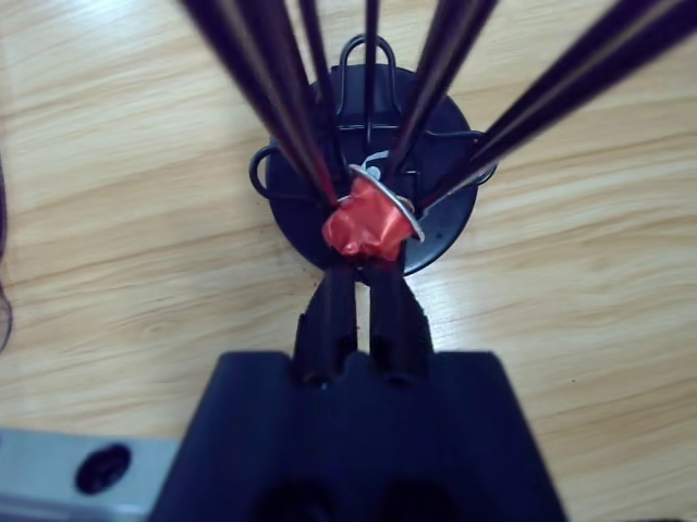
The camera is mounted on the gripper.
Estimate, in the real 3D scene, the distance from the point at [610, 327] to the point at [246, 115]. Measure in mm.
236mm.
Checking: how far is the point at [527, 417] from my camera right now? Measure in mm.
190mm.
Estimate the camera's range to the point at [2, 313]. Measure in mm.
177mm.
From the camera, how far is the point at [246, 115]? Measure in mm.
171mm.
